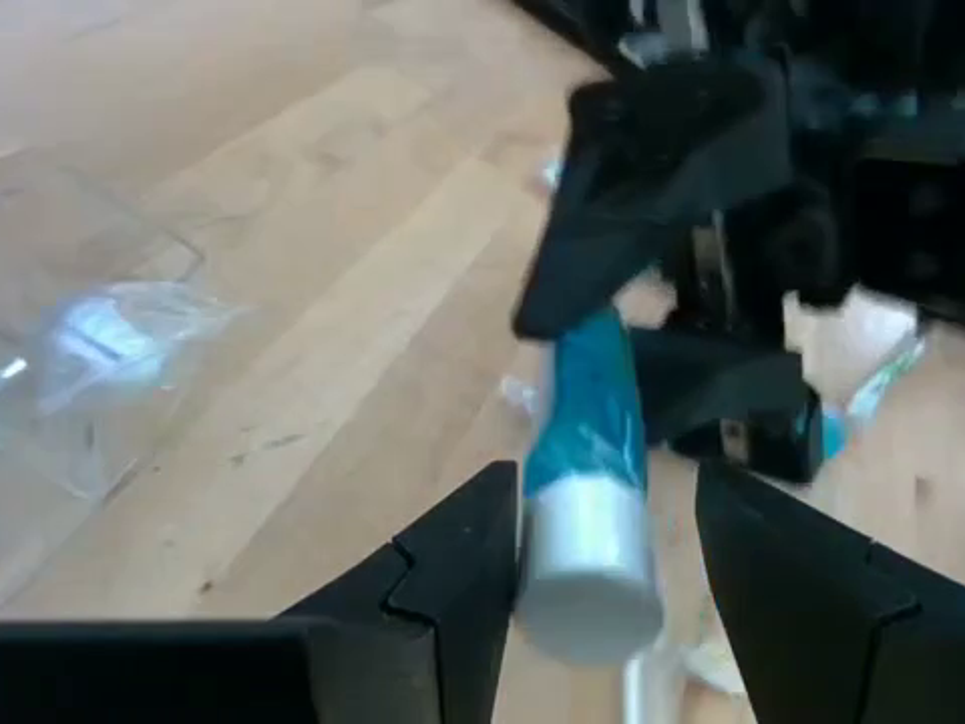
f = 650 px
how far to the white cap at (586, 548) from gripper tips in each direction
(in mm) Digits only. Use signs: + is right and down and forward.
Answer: (-4, 2, -16)
